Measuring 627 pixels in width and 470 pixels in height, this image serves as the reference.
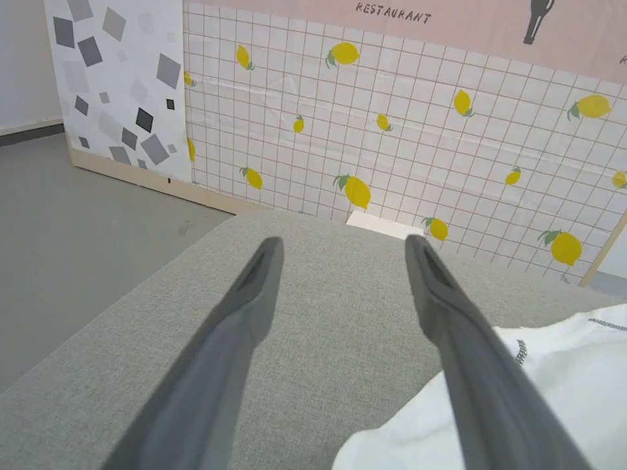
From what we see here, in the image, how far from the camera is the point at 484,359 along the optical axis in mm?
75

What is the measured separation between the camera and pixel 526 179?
77.9 cm

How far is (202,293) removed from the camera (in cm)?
30.6

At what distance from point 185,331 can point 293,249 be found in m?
0.16

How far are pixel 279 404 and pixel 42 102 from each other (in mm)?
1886

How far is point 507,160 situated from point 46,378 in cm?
91.4

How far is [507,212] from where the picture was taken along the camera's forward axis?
32.69 inches

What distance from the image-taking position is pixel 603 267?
3.218 ft

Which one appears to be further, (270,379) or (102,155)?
(102,155)

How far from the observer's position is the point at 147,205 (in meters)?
1.14

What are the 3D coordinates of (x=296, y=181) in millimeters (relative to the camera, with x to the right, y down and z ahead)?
(-54, -167, 1001)

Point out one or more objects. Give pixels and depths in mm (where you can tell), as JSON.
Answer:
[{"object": "lemon-patterned partition", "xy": [437, 131], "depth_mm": 799}, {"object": "garment", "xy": [620, 378]}]

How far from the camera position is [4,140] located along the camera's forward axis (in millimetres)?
1383

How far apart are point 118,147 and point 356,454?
1.30 m

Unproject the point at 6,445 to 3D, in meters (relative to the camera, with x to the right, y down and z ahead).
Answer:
(-0.177, 0.122, 0.185)

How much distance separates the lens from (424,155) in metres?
0.84

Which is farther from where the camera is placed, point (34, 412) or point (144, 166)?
point (144, 166)
